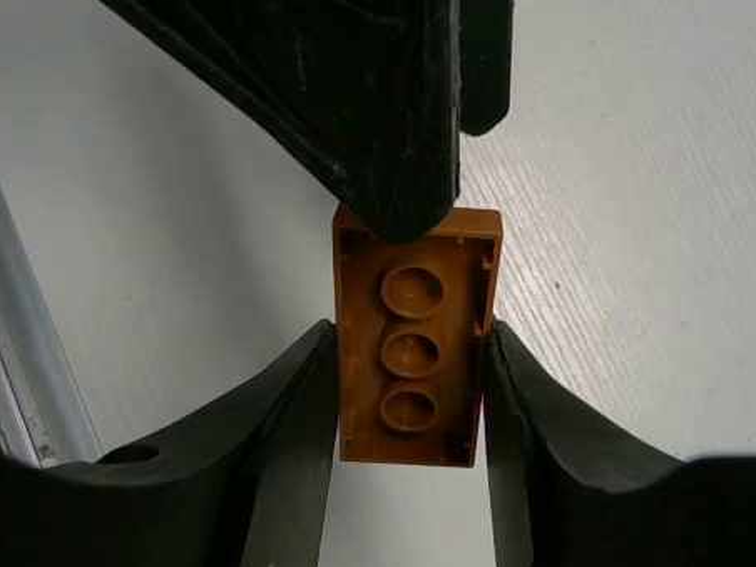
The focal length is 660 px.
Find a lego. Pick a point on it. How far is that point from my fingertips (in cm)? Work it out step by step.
Where the fingertips would meet: pixel (412, 337), depth ≈ 14.9 cm
Lego: pixel (415, 300), depth ≈ 13.1 cm
Forward = object depth − fingertip depth = 13.1 − 14.9 = -1.8 cm
Right of the fingertips ≈ 0.1 cm
Down from the fingertips ≈ -0.9 cm
Total distance = √(forward² + right² + down²) = √((-1.8)² + 0.1² + (-0.9)²) = 2.0 cm
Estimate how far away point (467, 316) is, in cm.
13.5
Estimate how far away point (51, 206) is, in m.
0.317
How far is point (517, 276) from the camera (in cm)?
32.9
